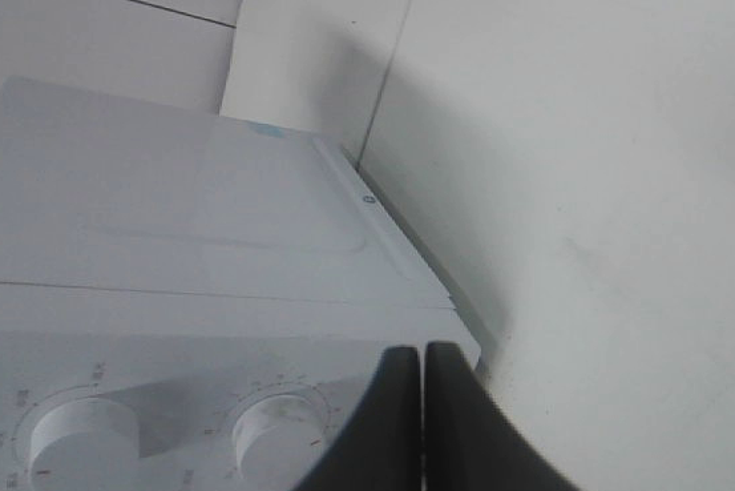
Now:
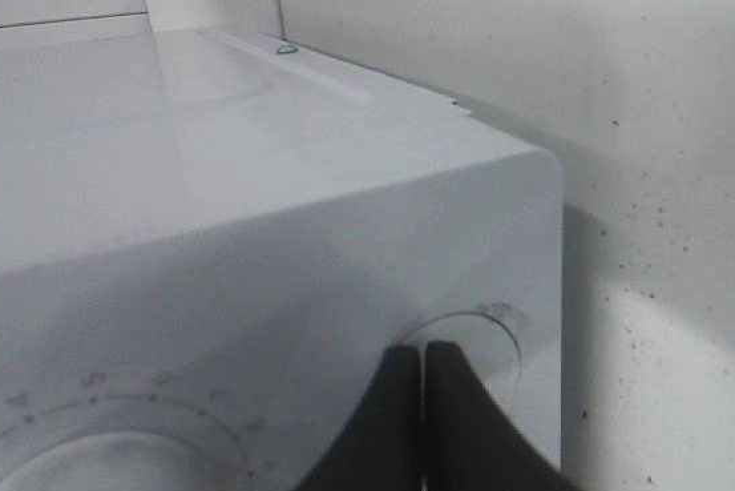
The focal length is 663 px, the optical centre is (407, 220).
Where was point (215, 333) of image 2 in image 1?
[344, 372]
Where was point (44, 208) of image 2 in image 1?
[299, 306]
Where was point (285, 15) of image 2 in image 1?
[366, 151]
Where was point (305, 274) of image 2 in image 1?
[379, 362]
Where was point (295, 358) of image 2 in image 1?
[363, 389]
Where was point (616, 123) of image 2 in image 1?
[509, 337]
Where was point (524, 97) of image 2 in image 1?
[480, 301]
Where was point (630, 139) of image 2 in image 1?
[512, 346]
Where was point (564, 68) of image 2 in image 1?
[499, 302]
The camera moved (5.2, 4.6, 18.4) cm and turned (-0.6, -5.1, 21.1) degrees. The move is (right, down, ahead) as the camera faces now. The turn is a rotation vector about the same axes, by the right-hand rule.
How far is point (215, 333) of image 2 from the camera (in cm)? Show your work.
Match in image 1: (344, 372)
Lens distortion: small
Without the rotation = (344, 372) rotated by (0.6, 5.1, -21.1) degrees = (459, 366)
Shift in x = 459 − 215 = 244 px
Pixels from centre = 459 − 407 = 52 px
Depth = (focal length × move right − pixels from centre × move ahead) ÷ shift = (663 × 5.2 − 52 × 18.4) ÷ 244 = (3447.6 − 956.8) ÷ 244 = 2490.8 ÷ 244 = 10.2 cm
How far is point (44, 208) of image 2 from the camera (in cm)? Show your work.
Match in image 1: (299, 306)
Lens distortion: small
Without the rotation = (299, 306) rotated by (0.6, 5.1, -21.1) degrees = (394, 321)
Shift in x = 394 − 44 = 350 px
Pixels from centre = 394 − 407 = -13 px
Depth = (focal length × move right − pixels from centre × move ahead) ÷ shift = (663 × 5.2 − (-13) × 18.4) ÷ 350 = (3447.6 − (-239.2)) ÷ 350 = 3686.8 ÷ 350 = 10.5 cm
